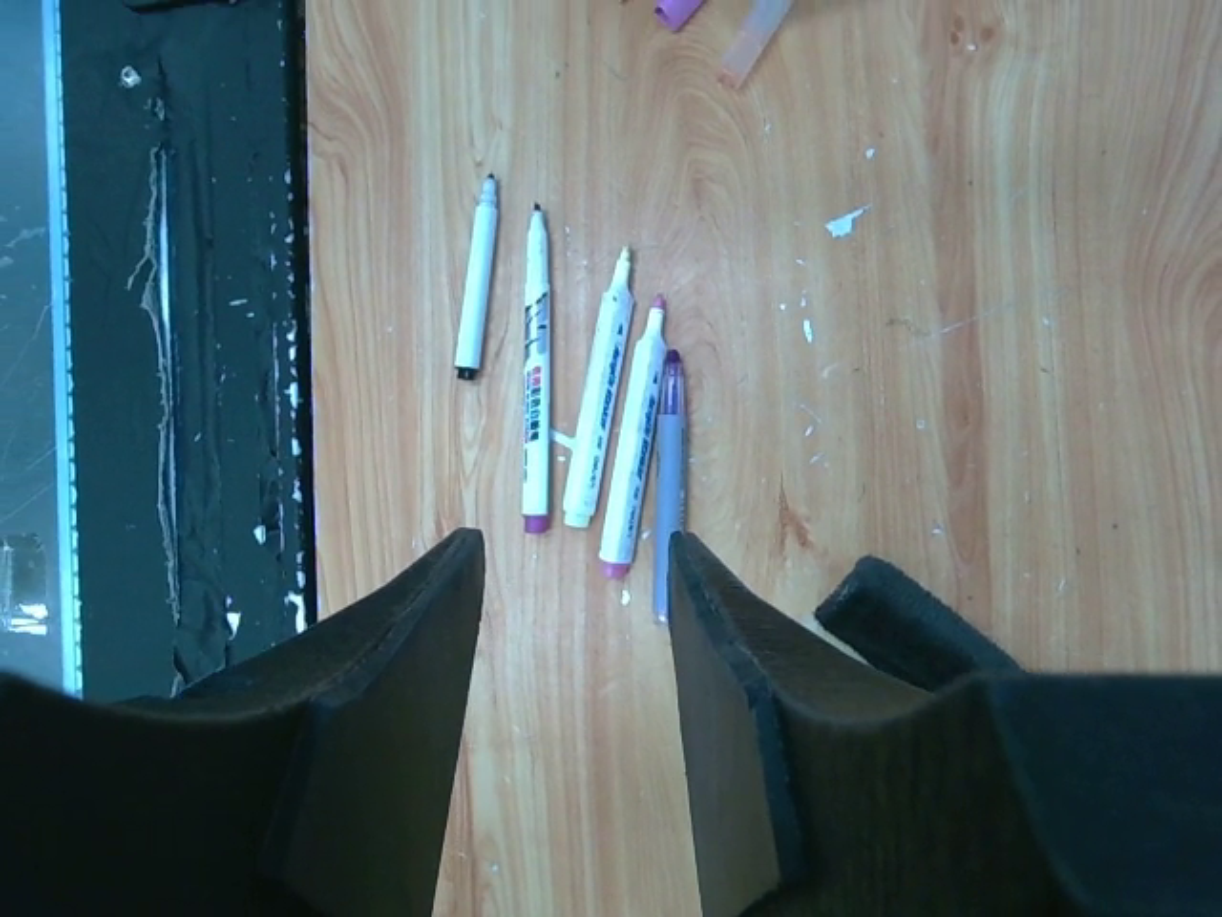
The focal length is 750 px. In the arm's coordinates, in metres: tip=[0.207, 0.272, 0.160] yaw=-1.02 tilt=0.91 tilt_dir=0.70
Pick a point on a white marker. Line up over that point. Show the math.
White marker: at (587, 463)
Where the gripper would land: (655, 514)
Error right in the picture ≈ -0.025 m
Error up in the picture ≈ 0.020 m
Picture right, in the arm's axes = (cos(yaw), sin(yaw)) = (cos(-1.02), sin(-1.02)) = (0.523, -0.852)
Picture up, in the arm's axes = (-sin(yaw), cos(yaw)) = (0.852, 0.523)
Move = error right * picture right + error up * picture up = -0.025 * (0.523, -0.852) + 0.020 * (0.852, 0.523) = (0.004, 0.032) m
New position = tip + move = (0.207, 0.272) + (0.004, 0.032) = (0.211, 0.304) m
Length of the move = sqrt(0.004^2 + 0.032^2) = 0.032 m
Lined up before moving (within 0.02 m)? 0.032 >= 0.02, so no
